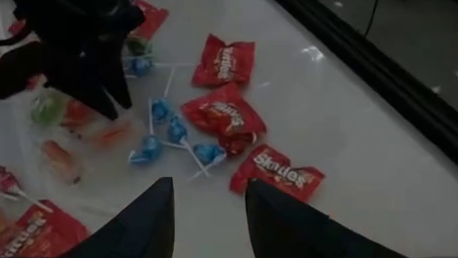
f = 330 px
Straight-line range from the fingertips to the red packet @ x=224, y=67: 12.7 in.
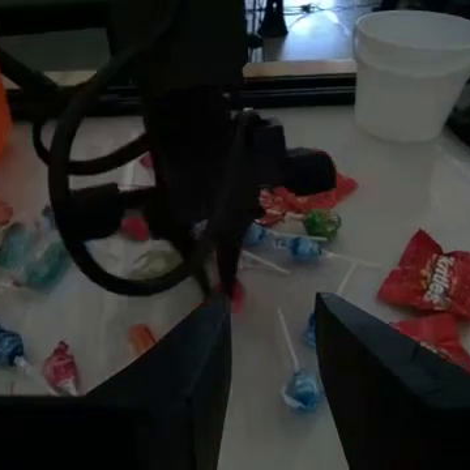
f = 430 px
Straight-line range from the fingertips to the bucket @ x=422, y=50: 16.9 in.
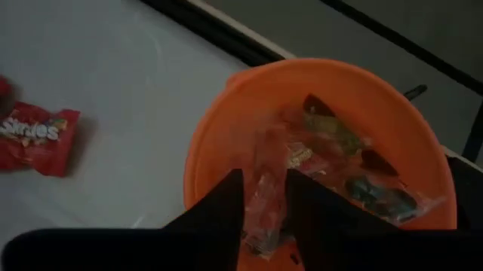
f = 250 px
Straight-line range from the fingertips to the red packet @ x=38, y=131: 8.7 in.
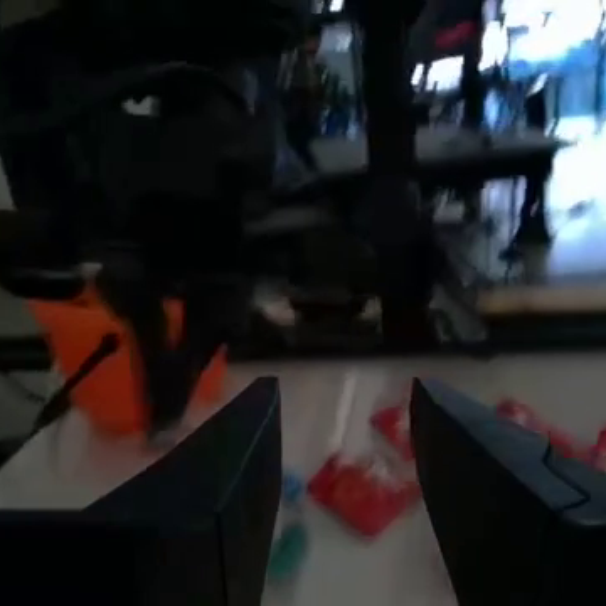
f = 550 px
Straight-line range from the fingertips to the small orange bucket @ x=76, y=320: 15.5 in.
